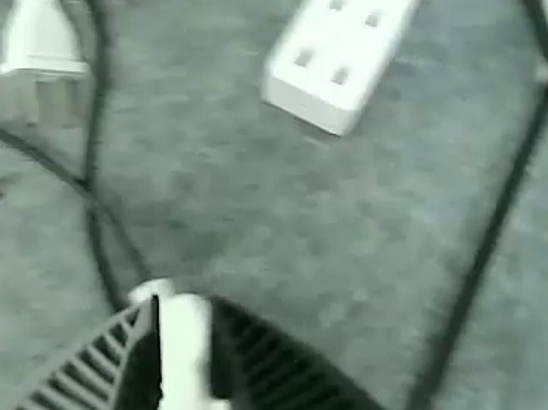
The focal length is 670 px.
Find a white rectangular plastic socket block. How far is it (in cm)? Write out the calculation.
Pixel: (331, 54)
Edges: (296, 15), (386, 64)
Apparent span = √((386 - 296)² + (64 - 15)²) = 102 px
Actual span ≈ 3.0 cm
Depth = focal length × actual span / apparent span = 670 × 3.0 / 102 = 19.7 cm
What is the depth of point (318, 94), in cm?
19.2
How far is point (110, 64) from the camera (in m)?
0.212
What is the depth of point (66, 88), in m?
0.209
